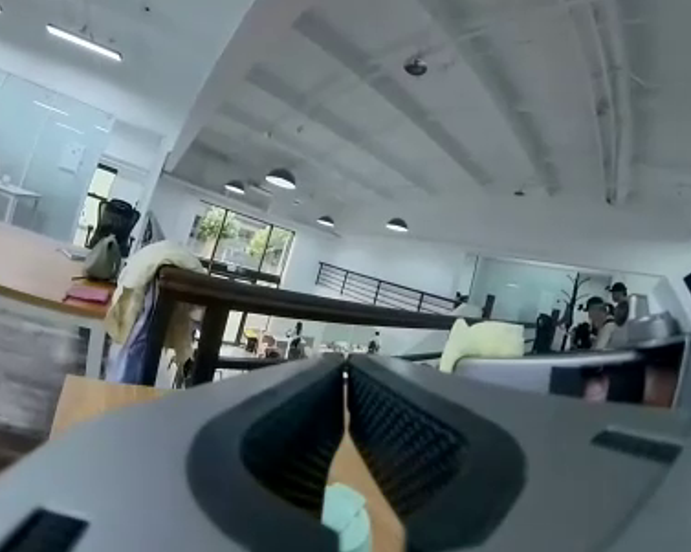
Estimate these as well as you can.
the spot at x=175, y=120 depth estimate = 3.90 m.
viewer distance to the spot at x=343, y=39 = 2.49 m.
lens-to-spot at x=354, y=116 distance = 3.92 m.
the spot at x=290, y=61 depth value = 2.92 m.
